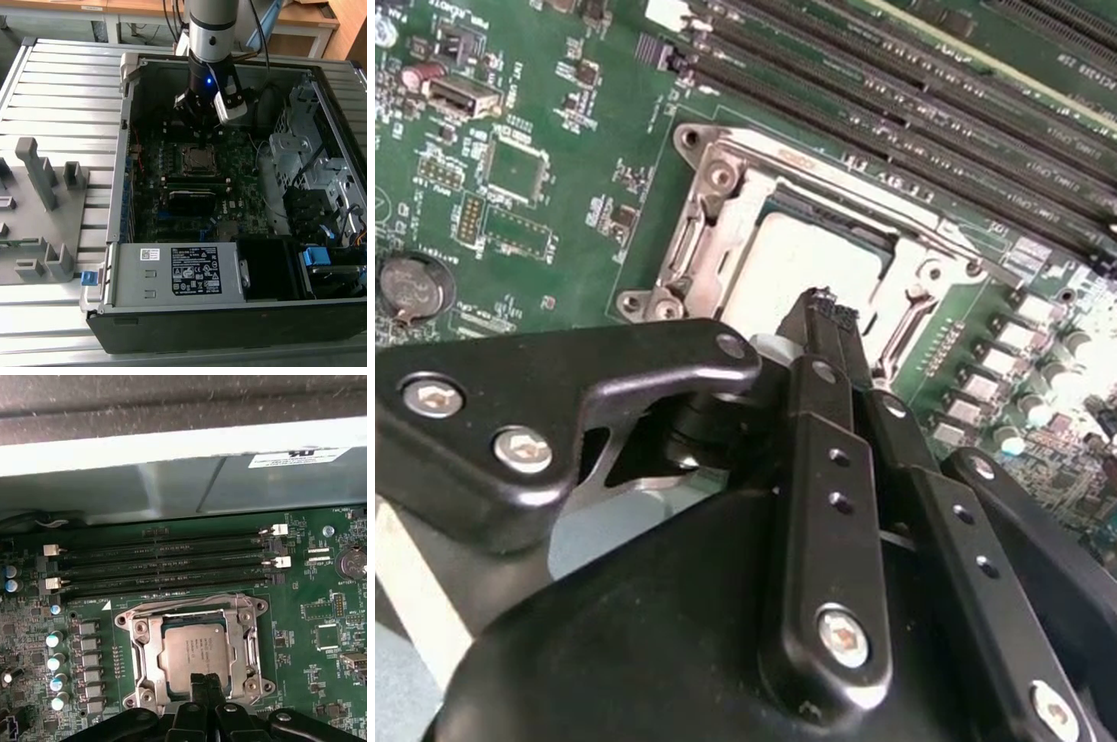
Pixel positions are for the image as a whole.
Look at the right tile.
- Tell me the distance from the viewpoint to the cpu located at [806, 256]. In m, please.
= 0.186
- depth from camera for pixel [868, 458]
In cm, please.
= 9.9
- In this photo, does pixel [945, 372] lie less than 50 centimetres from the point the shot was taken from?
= yes
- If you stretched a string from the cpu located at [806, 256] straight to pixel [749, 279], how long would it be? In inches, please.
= 0.7
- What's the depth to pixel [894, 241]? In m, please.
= 0.185
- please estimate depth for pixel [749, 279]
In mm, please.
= 190
